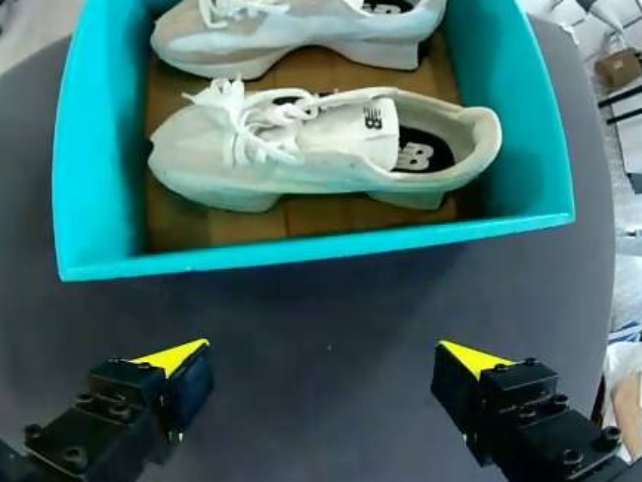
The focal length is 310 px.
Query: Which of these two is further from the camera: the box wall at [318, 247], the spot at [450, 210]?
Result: The spot at [450, 210]
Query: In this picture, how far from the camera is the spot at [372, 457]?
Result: Approx. 32.2 centimeters
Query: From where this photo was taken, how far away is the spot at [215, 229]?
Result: Approx. 29.1 centimeters
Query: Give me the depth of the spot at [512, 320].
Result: Approx. 32.8 centimeters
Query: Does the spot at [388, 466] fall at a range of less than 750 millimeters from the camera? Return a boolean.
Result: True
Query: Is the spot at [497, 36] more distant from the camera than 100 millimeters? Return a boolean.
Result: True
